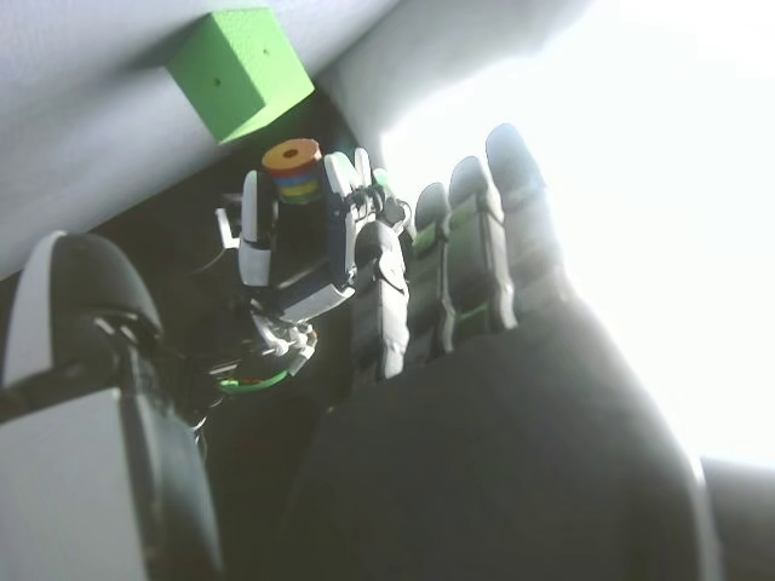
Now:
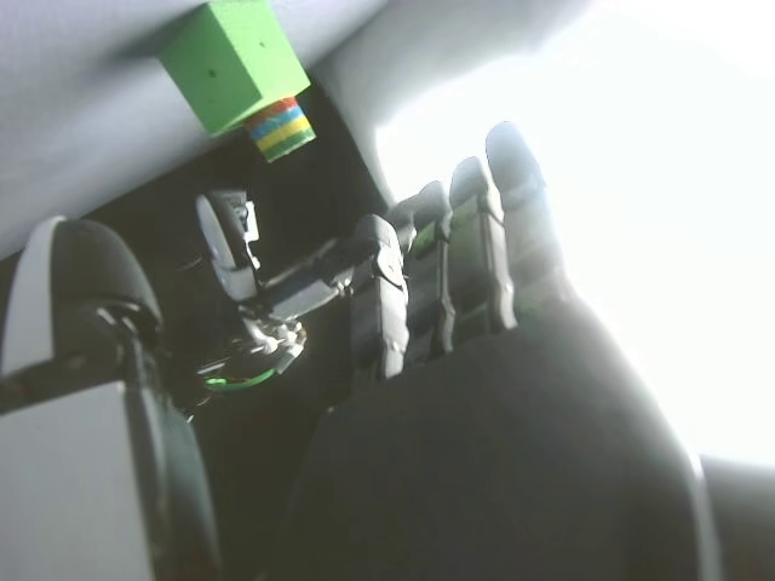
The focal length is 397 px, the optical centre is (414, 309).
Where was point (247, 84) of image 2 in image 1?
[251, 91]
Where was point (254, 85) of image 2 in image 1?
[258, 92]
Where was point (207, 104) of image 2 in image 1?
[213, 112]
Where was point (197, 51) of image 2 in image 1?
[203, 60]
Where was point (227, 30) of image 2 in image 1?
[231, 39]
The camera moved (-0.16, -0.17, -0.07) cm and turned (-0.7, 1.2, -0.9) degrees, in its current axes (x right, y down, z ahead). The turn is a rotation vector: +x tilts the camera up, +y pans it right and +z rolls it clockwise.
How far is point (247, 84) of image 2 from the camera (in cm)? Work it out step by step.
Same point in image 1: (251, 91)
Lens distortion: small
Corrected for the turn = (251, 91) rotated by (0.7, -1.2, 0.9) degrees = (244, 80)
Shift in y = 80 - 84 = -4 px, too small to triangulate
Depth by eye ≈ 25.6 cm
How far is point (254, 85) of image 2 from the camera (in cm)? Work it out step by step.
Same point in image 1: (258, 92)
Lens distortion: small
Corrected for the turn = (258, 92) rotated by (0.7, -1.2, 0.9) degrees = (251, 81)
Shift in y = 81 - 85 = -4 px, too small to triangulate
Depth by eye ≈ 25.6 cm
